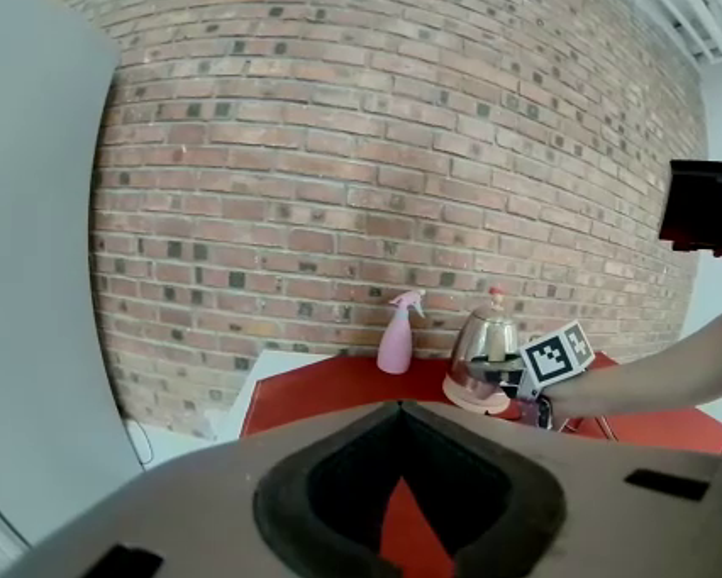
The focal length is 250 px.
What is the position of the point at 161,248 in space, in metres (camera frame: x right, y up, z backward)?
(-0.516, 0.100, -0.583)

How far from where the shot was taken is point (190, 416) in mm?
708

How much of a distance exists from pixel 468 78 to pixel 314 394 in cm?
84.7

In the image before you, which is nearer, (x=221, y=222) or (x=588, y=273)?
(x=221, y=222)

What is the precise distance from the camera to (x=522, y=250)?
25.36 inches

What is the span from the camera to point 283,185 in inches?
22.40

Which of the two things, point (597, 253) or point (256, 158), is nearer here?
point (256, 158)

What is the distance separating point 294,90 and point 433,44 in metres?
0.380

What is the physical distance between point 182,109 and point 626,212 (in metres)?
1.451

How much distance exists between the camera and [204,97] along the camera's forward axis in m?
0.497

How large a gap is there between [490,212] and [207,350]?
33.60 inches

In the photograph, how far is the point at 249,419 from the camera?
39.8 centimetres

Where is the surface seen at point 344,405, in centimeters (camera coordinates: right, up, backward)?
(-3.4, -22.5, -47.2)

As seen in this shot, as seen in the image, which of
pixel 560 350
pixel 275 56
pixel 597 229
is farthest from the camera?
pixel 597 229

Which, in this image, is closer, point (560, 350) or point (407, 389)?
point (560, 350)

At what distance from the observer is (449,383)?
1.710ft

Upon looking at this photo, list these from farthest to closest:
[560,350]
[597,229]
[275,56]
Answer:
[597,229], [275,56], [560,350]

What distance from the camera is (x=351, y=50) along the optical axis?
489mm

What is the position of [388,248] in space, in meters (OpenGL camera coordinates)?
(0.068, 0.100, -0.621)

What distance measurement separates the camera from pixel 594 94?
52.3cm

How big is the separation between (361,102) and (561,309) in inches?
34.27

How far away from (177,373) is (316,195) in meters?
0.645

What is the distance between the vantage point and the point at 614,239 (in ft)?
2.160
